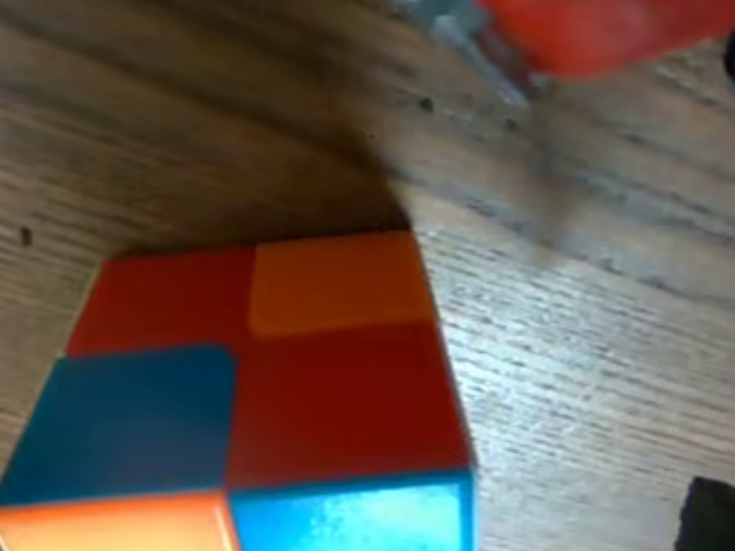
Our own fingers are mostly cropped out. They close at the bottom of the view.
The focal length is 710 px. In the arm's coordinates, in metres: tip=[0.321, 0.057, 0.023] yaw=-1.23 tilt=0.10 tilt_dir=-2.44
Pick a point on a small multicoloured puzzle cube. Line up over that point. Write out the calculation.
Small multicoloured puzzle cube: at (235, 497)
Going straight down, the gripper lands at: (302, 524)
Offset right in the image ≈ -0.008 m
Offset up in the image ≈ 0.023 m
Image right, in the arm's axes = (cos(yaw), sin(yaw)) = (cos(-1.23), sin(-1.23)) = (0.334, -0.942)
Image up, in the arm's axes = (-sin(yaw), cos(yaw)) = (0.942, 0.334)
Move = offset right × image right + offset up × image up = -0.008 × (0.334, -0.942) + 0.023 × (0.942, 0.334) = (0.019, 0.015) m
New position = tip + move = (0.321, 0.057) + (0.019, 0.015) = (0.340, 0.072) m
Length of the move = √(0.019² + 0.015²) = 0.024 m
Lined up before the move (within 0.02 m)? 0.024 ≥ 0.02, so no
